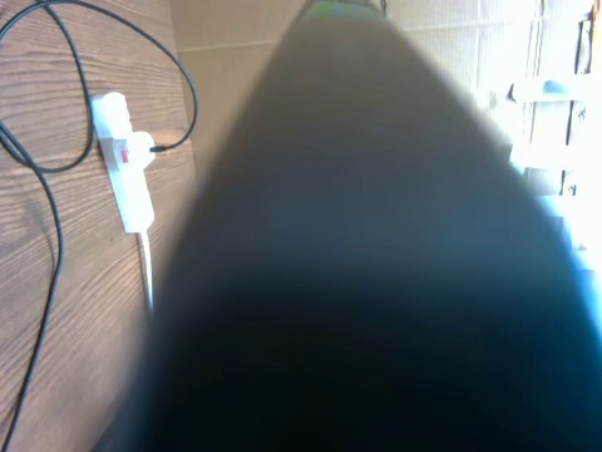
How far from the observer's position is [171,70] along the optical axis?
0.835 m

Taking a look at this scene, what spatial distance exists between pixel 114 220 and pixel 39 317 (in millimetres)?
191

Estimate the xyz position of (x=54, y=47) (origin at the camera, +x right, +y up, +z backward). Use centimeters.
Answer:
(-30.0, 21.7, -49.4)

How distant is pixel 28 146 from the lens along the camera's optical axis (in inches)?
17.42

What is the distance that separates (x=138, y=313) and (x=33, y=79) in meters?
0.366

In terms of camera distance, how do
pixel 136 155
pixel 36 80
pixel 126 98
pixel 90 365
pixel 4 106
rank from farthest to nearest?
pixel 126 98, pixel 136 155, pixel 90 365, pixel 36 80, pixel 4 106

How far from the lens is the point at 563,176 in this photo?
0.896 metres

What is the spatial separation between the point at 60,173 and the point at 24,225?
0.289ft

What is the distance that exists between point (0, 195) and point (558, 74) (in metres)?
0.977

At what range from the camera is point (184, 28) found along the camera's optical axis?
870 mm

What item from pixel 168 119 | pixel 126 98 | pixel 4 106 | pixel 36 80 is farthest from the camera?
pixel 168 119

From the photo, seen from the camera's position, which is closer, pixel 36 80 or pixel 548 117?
pixel 36 80

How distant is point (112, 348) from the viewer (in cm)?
57.6

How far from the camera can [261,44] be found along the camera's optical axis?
0.869 meters

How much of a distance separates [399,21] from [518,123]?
33.4 cm

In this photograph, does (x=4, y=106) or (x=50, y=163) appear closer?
(x=4, y=106)

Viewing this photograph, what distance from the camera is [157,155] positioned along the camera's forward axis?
754mm

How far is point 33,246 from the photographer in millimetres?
442

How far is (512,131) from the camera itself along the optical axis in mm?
874

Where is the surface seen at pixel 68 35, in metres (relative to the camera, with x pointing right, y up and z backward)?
(-0.298, 0.243, -0.519)

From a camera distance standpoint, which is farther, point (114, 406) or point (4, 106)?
point (114, 406)

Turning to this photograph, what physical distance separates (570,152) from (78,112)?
37.23 inches

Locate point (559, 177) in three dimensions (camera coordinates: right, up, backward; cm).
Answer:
(57.8, 10.8, -89.8)
